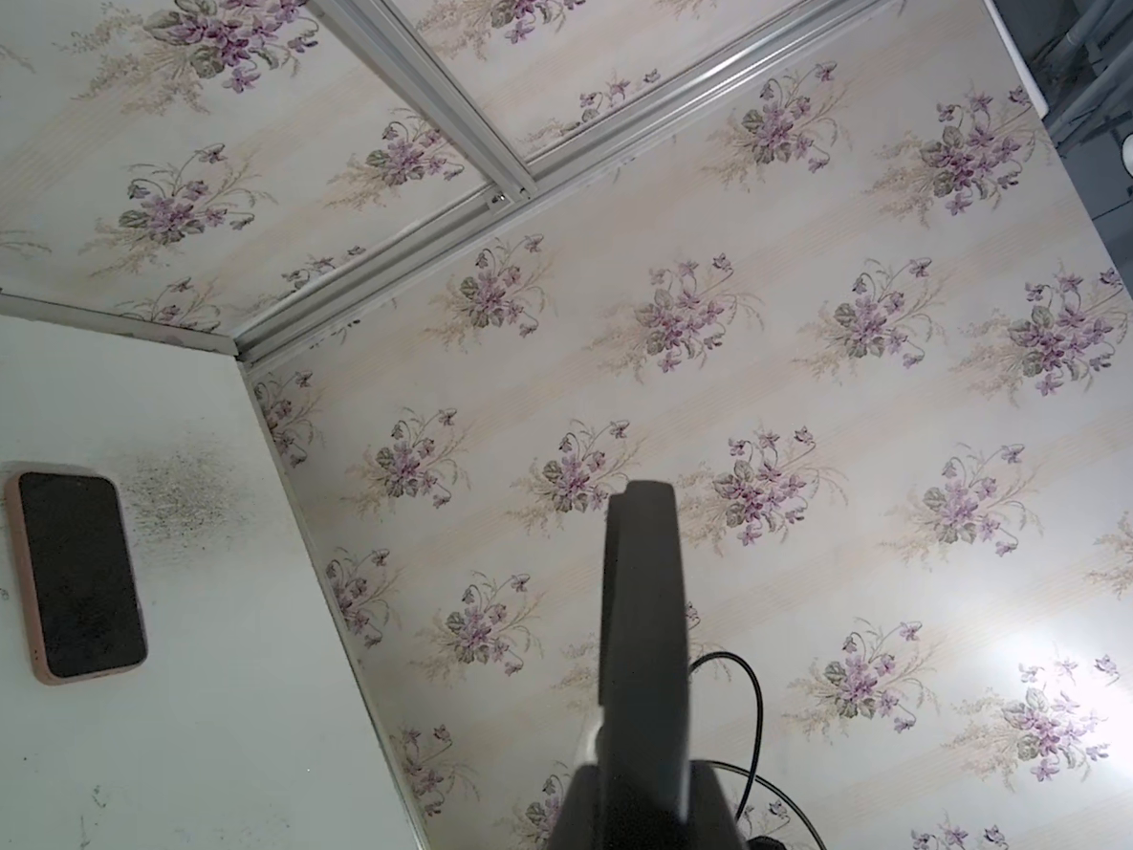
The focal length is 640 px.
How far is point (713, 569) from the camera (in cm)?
75.9
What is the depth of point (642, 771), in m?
0.07
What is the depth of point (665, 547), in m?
0.09
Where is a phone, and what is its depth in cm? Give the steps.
Position in the image: (80, 605)
Opposite edges: (58, 471), (93, 676)
Span in the image = √((93 - 58)² + (676 - 471)²) = 208 px
True span ≈ 14.9 cm
Depth = focal length · true span / span in the image = 640 · 14.9 / 208 = 45.8 cm
